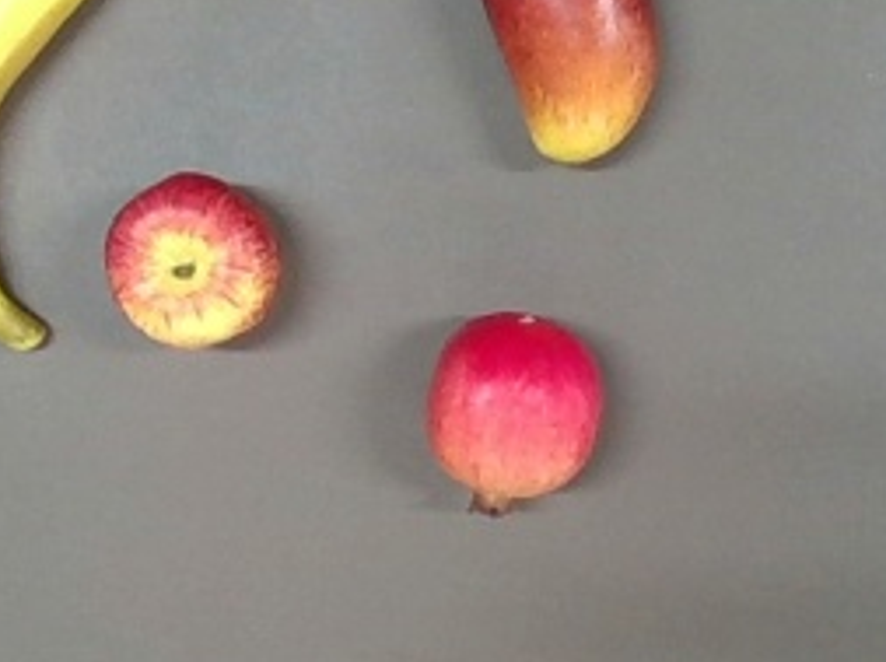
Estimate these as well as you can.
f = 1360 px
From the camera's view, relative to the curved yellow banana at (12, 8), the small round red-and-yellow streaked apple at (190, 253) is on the right.
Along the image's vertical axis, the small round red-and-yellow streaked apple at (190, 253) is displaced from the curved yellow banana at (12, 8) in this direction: down.
